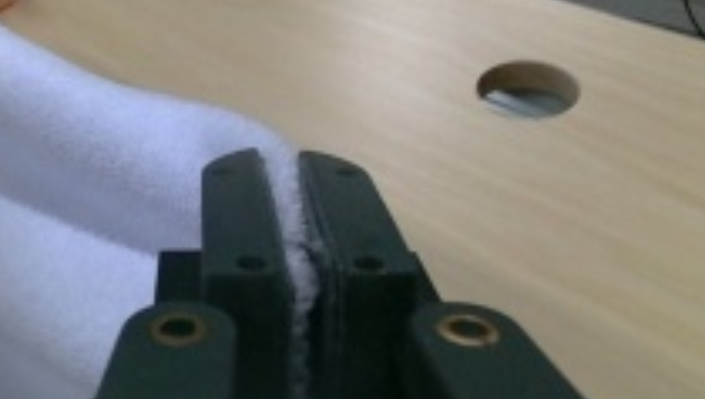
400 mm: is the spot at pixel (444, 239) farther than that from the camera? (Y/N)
N
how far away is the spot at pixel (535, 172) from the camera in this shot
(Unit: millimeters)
Around 354 mm
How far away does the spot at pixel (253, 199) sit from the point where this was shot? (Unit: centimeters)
Around 9 cm
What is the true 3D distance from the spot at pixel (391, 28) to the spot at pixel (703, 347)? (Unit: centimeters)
Around 24 cm
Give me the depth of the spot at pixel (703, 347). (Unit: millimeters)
Around 288 mm
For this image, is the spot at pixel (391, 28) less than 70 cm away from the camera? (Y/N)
Y
